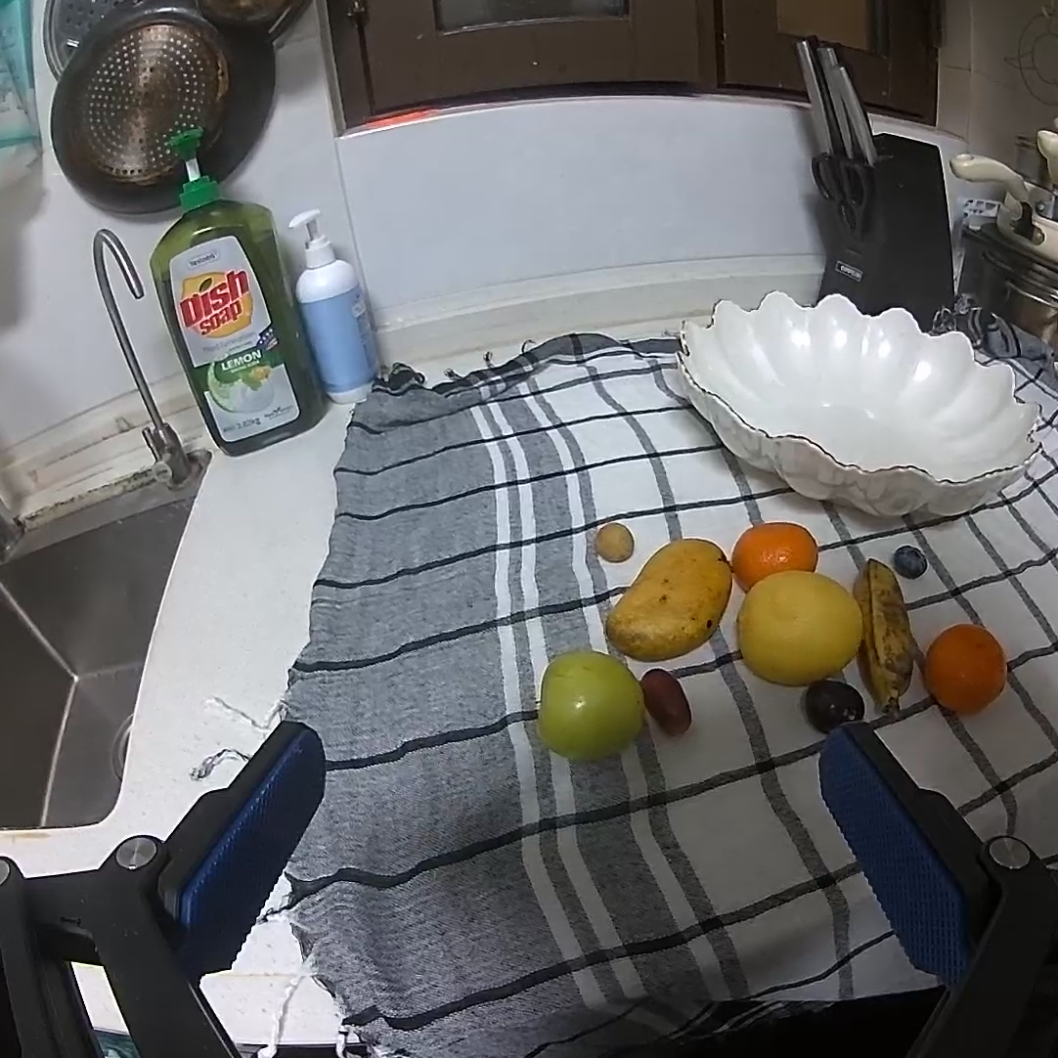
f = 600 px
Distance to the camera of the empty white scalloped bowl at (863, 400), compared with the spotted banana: farther.
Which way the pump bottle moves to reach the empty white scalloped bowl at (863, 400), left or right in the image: right.
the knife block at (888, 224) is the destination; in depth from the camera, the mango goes farther
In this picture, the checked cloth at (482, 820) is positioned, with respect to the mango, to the left.
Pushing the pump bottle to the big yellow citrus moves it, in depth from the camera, closer
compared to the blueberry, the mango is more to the left in this shot.
